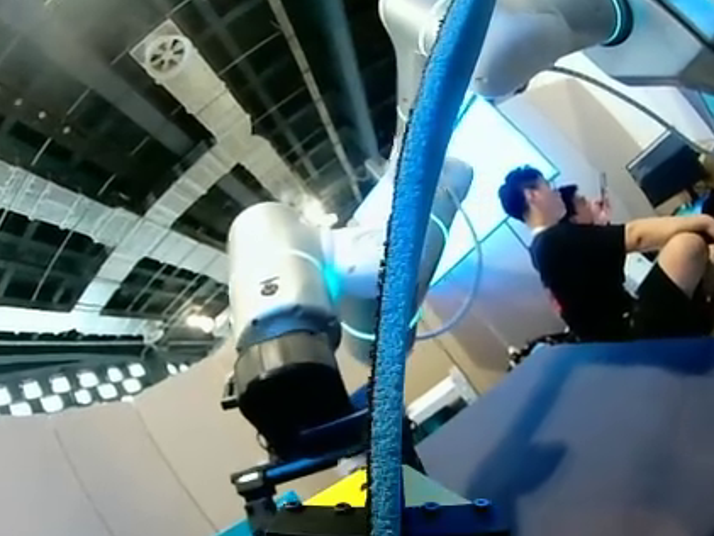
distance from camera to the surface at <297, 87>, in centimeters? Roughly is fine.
About 494 cm.
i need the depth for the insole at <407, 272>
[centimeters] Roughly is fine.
About 7 cm.
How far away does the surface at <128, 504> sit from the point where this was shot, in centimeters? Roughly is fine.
About 140 cm.
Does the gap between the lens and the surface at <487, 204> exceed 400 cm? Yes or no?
No.
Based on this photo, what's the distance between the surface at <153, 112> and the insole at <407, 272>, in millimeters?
About 4873 mm.
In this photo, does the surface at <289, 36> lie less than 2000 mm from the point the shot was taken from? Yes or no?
No.
